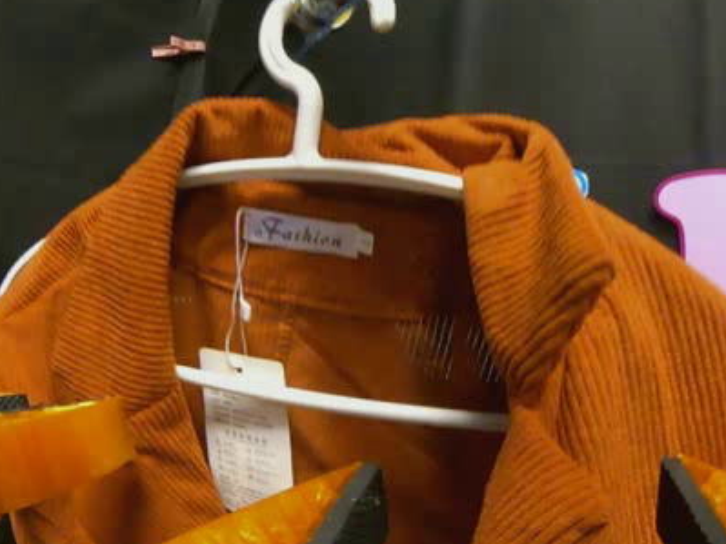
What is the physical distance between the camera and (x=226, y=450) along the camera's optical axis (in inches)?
9.44

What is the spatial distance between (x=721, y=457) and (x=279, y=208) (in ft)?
0.61

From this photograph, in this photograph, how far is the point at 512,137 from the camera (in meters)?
0.19

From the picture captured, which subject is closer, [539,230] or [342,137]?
[539,230]

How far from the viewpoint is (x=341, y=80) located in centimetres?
81.4

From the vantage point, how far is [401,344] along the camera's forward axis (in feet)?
0.73

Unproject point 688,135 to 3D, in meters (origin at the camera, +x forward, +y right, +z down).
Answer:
(0.533, 0.342, -0.163)

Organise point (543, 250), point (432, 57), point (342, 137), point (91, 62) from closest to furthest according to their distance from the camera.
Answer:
point (543, 250) < point (342, 137) < point (432, 57) < point (91, 62)

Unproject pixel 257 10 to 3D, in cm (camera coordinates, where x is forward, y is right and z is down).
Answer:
(94.6, -21.6, -51.7)

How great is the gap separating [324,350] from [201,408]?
0.07 m

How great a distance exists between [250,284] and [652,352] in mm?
155

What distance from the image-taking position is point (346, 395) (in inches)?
9.03

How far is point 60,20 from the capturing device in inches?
33.65

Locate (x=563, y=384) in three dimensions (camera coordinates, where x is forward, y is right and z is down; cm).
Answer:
(14.2, 5.0, 3.4)

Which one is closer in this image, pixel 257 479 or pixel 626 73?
pixel 257 479

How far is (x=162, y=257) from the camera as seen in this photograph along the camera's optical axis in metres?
0.22

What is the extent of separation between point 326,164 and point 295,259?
4.7 cm

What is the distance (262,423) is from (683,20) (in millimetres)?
642

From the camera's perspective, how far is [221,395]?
9.50 inches

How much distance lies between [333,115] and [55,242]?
24.15 inches

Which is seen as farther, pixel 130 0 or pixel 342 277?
pixel 130 0

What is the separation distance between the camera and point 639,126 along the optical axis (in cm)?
56.6

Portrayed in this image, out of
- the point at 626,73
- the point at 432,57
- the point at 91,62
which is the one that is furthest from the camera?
the point at 91,62
